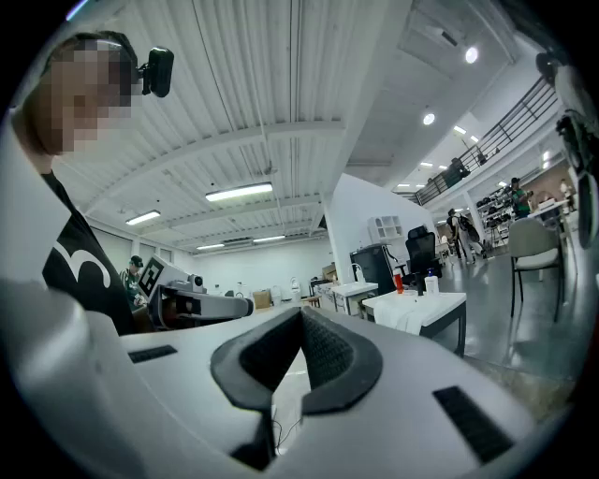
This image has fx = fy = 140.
what is distance between the towels seen at column 412, row 319 and the spot at pixel column 284, row 136
Give it in metres. Digits only. 2.06
What's the distance from my viewpoint to the towels seen at column 412, row 319, in metres? Digits only. 0.55
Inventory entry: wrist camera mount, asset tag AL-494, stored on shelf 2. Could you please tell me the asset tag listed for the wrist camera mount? The asset tag is AL-494.
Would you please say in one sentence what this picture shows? A fisheye view over a gripper shows a large white indoor workspace with people, tables and chairs.
distance from camera to the spot at pixel column 220, row 178, in metres? Digits only. 2.20
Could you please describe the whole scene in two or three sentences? The view is a wide fisheye shot of a bright indoor space with a white ribbed ceiling, strip lights and a railed upper level on the right. A person in a dark shirt with a device strapped to their head stands close by on the left, and other people are in the background. A white table with a cloth and a red item on it, along with several chairs, stands on the shiny floor.
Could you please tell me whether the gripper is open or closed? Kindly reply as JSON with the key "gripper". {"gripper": "closed"}
